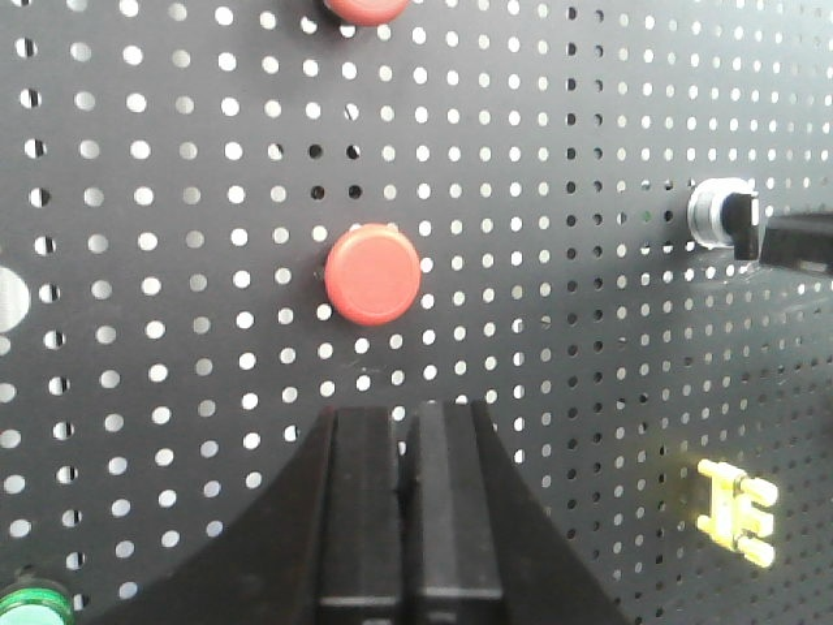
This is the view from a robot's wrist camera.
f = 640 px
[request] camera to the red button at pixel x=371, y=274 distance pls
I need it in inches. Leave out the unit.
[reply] 9.8
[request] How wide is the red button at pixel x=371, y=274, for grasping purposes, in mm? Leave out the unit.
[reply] 39
